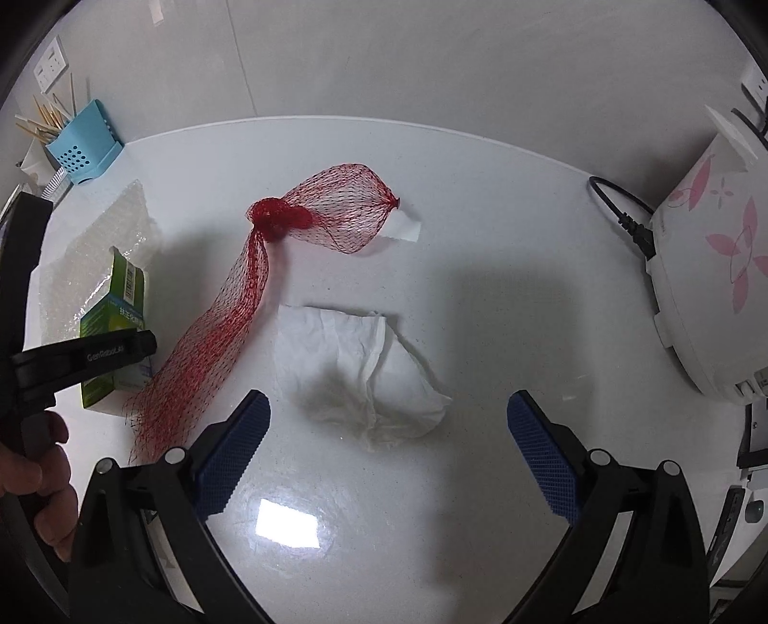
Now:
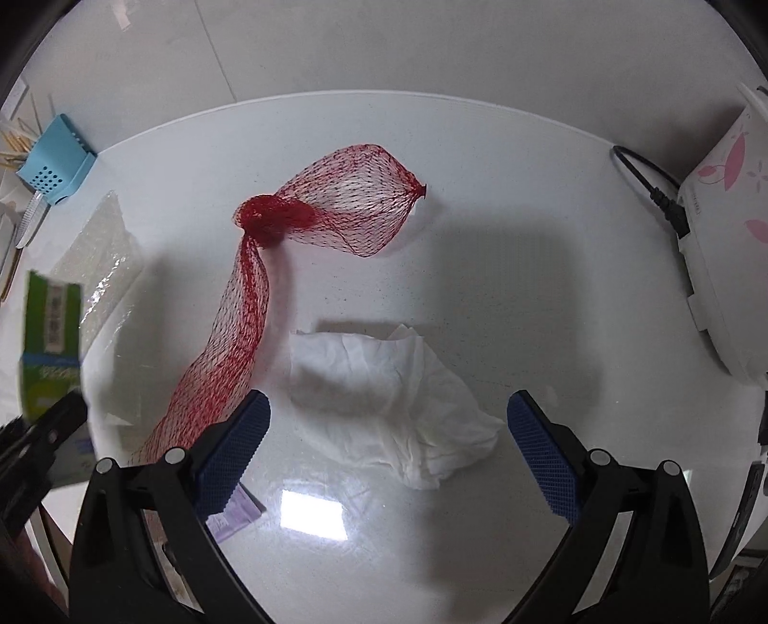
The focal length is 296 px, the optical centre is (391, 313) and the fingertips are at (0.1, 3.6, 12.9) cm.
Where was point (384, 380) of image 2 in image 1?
[349, 348]
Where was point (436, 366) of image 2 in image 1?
[396, 343]
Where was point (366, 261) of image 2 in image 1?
[348, 259]
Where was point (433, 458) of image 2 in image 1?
[386, 425]
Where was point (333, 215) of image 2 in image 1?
[325, 218]
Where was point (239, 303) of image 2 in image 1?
[243, 277]
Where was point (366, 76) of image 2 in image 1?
[369, 105]
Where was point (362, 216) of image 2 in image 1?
[346, 219]
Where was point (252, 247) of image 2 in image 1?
[258, 239]
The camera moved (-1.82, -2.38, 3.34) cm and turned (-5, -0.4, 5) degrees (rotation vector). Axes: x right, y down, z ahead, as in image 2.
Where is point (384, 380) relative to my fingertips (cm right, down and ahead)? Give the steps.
In image 1: (349, 348)
Lens distortion: small
Without the rotation = (349, 348) rotated by (5, 0.4, -5) degrees = (353, 325)
Disparity in y = 325 - 380 = -55 px
Pixels from centre = 325 - 313 = 12 px
Depth = (focal length × move down - pixels from centre × move ahead) / disparity = (296 × (-2.38) - 12 × 3.34) / (-55) = (-704.48 - 40.08) / (-55) = -744.56 / (-55) = 13.5 cm
Right of the camera = (x - centre x) × depth / focal length = (384 - 391) × 13.5 / 296 = -0.3 cm
Down from the camera = (y - centre y) × depth / focal length = (380 - 313) × 13.5 / 296 = 3.1 cm
Offset = (right, down, depth) - fingertips = (-0.3, 3.1, 13.5) - (0.1, 3.6, 12.9) = (-0.4, -0.5, 0.6) cm
Between the fingers? maybe
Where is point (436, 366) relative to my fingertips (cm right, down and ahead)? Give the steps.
In image 1: (396, 343)
Lens distortion: small
Without the rotation = (396, 343) rotated by (5, 0.4, -5) degrees = (399, 316)
Disparity in y = 316 - 366 = -50 px
Pixels from centre = 316 - 313 = 3 px
Depth = (focal length × move down - pixels from centre × move ahead) / disparity = (296 × (-2.38) - 3 × 3.34) / (-50) = (-704.48 - 10.02) / (-50) = -714.5 / (-50) = 14.3 cm
Right of the camera = (x - centre x) × depth / focal length = (436 - 391) × 14.3 / 296 = 2.2 cm
Down from the camera = (y - centre y) × depth / focal length = (366 - 313) × 14.3 / 296 = 2.6 cm
Offset = (right, down, depth) - fingertips = (2.2, 2.6, 14.3) - (0.1, 3.6, 12.9) = (2.1, -1.0, 1.4) cm
Between the fingers? no
